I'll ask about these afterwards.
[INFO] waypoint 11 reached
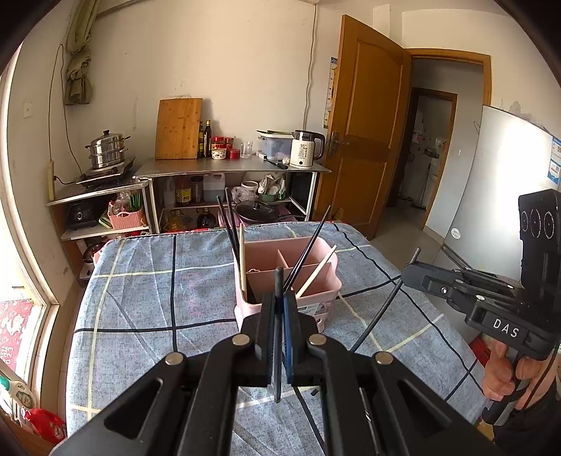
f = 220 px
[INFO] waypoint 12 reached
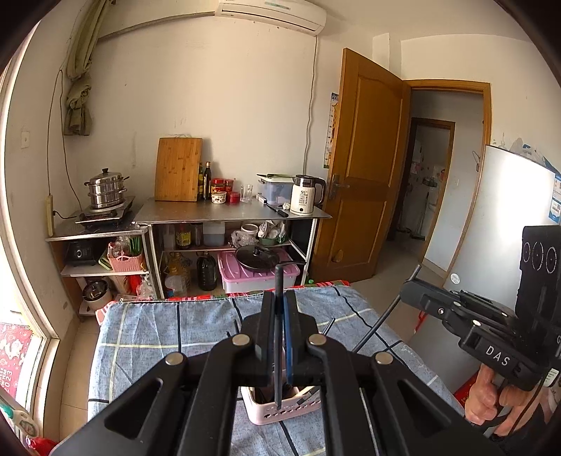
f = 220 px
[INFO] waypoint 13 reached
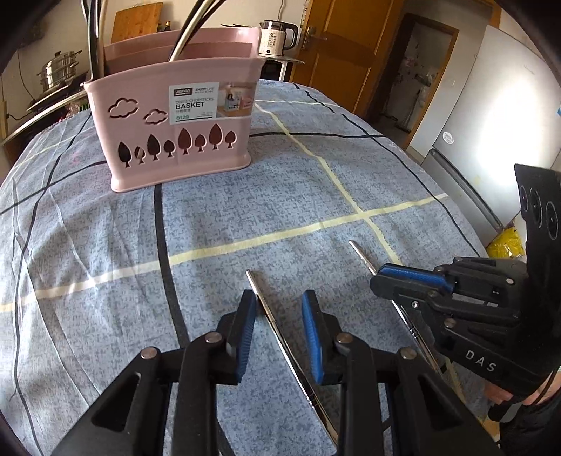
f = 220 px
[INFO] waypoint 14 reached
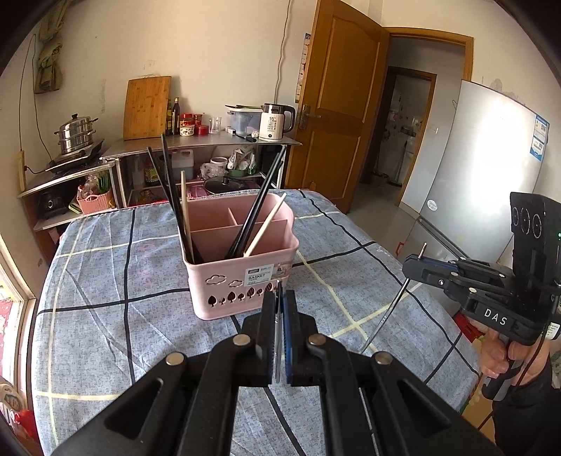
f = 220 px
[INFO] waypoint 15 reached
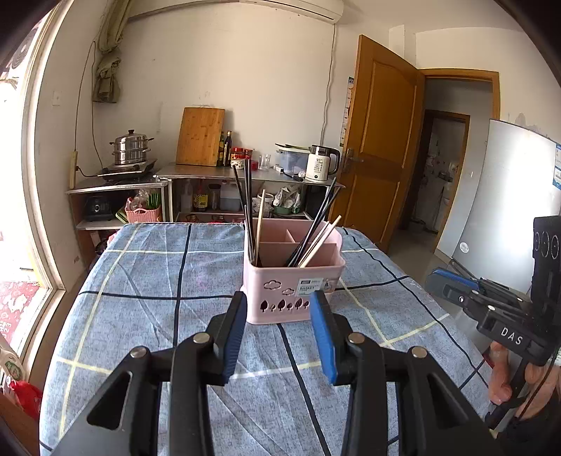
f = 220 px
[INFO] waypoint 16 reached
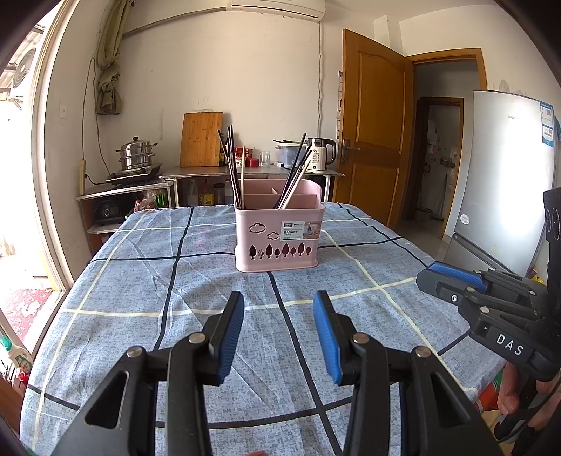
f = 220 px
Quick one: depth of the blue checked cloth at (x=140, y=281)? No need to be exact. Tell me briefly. Roughly 0.3 metres.
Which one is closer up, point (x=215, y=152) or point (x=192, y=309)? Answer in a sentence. That would be point (x=192, y=309).
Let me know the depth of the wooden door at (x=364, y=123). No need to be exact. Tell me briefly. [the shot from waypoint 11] Somewhere near 1.3 metres.
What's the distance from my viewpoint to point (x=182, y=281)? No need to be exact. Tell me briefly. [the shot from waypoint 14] About 0.3 metres from the camera.
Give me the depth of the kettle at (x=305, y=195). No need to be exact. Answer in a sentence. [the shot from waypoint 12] It's roughly 1.3 metres from the lens.
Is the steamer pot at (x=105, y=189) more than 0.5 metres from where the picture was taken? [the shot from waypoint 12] Yes
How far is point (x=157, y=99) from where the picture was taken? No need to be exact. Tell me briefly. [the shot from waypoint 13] Depth: 0.1 metres.
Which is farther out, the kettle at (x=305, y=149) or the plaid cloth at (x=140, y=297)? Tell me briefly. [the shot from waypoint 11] Looks like the kettle.
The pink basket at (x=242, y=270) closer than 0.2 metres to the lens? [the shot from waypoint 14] No
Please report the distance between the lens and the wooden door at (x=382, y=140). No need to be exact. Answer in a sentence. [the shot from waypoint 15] The wooden door at (x=382, y=140) sits about 1.4 metres away.
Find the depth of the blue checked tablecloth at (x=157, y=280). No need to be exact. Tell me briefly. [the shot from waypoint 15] 0.4 metres.
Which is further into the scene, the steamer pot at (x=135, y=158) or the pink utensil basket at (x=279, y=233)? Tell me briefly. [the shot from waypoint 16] the steamer pot
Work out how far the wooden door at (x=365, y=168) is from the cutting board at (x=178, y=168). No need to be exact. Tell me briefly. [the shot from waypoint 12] Roughly 1.3 metres in a straight line.
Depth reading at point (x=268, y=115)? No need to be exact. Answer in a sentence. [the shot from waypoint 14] Its depth is about 1.1 metres.
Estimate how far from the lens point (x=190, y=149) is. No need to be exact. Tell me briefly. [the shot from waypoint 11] Looks like 1.3 metres.
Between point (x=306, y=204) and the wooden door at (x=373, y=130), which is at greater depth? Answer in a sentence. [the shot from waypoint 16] That would be the wooden door at (x=373, y=130).
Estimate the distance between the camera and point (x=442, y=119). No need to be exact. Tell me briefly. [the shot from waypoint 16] Approximately 2.2 metres.
